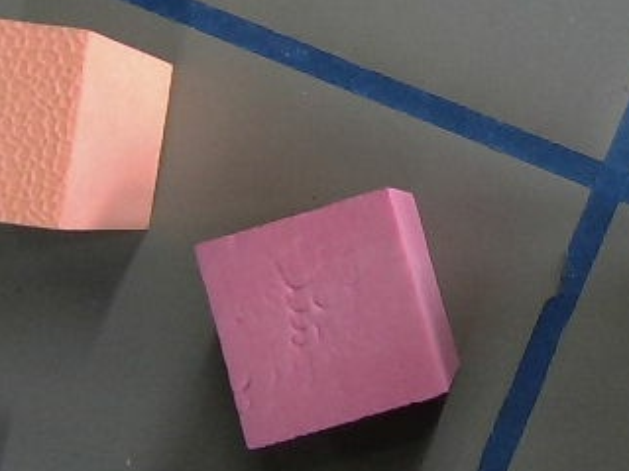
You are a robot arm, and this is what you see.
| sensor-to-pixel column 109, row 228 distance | 34.2 cm |
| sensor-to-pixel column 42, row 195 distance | 28.1 cm |
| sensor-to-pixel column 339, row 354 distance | 26.5 cm |
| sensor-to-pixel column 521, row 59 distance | 30.6 cm |
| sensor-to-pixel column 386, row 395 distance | 26.2 cm |
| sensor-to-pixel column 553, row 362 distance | 30.6 cm |
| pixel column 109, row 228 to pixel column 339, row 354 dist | 11.7 cm |
